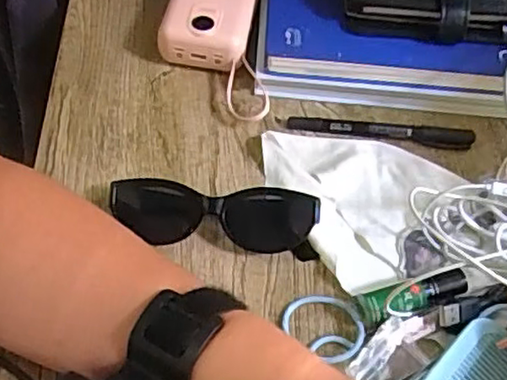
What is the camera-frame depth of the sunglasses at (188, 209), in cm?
41.9
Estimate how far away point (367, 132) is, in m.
0.477
